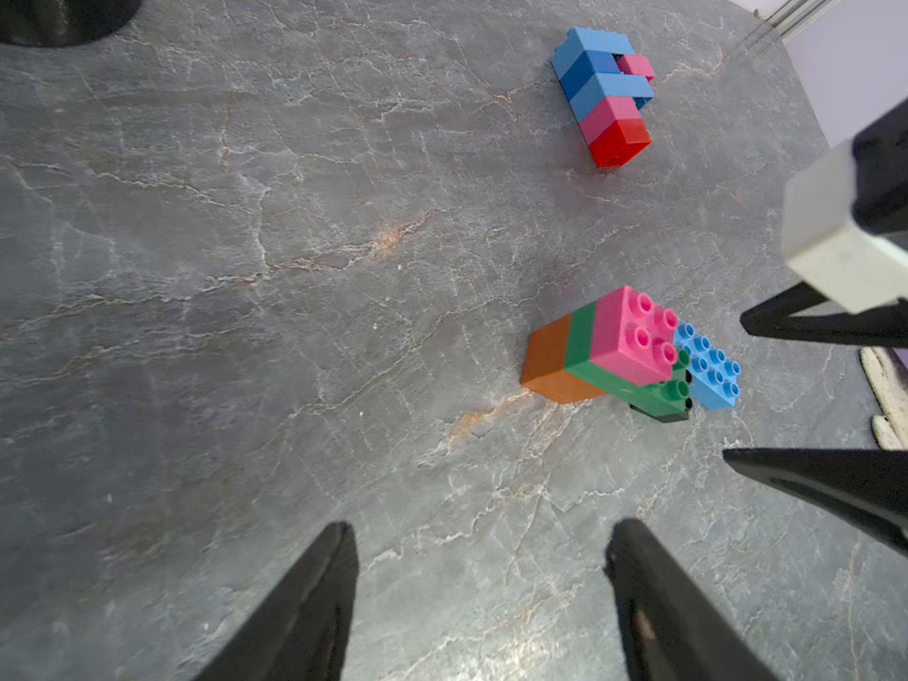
Relative to my gripper, is the pink brick seen at (634, 327) on the left or the right?
a. left
b. right
Answer: b. right
What is the distance that the fingertips are from the oblong blue brick seen at (603, 85)?
a. 32.2 cm
b. 7.0 cm
c. 15.0 cm
d. 3.3 cm
Answer: a. 32.2 cm
Looking at this frame, how far are the fingertips from the orange brick seen at (546, 379)?
a. 14.7 cm
b. 30.6 cm
Answer: a. 14.7 cm
If we only count the gripper's forward direction, how far is the pink brick seen at (634, 327) from the fingertips?
a. 10.9 cm
b. 3.0 cm
c. 1.5 cm
d. 5.7 cm
Answer: a. 10.9 cm
